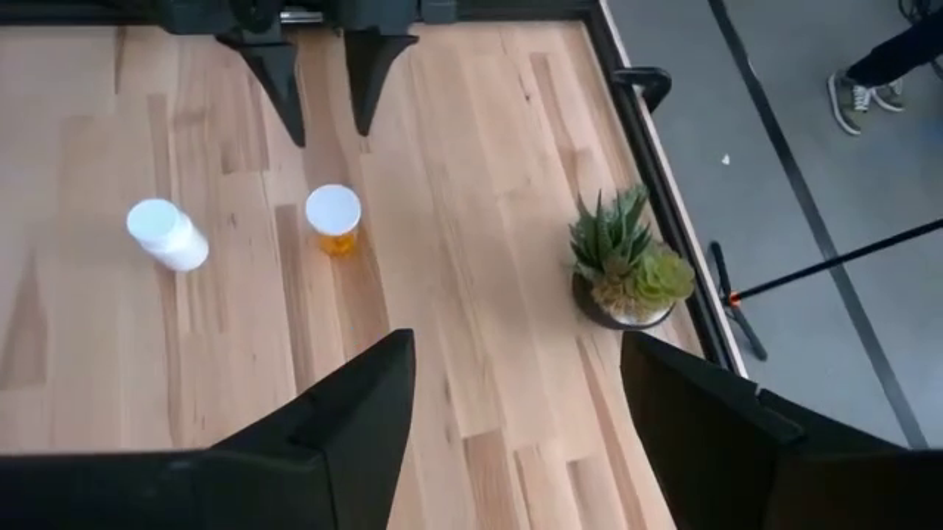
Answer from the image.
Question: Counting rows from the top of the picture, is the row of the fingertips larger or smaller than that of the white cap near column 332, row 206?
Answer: Larger

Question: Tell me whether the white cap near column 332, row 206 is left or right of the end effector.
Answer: Left

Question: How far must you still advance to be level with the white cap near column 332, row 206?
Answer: 29.9 cm

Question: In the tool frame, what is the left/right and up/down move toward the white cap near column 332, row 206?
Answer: 13.5 cm to the left, 4.0 cm down

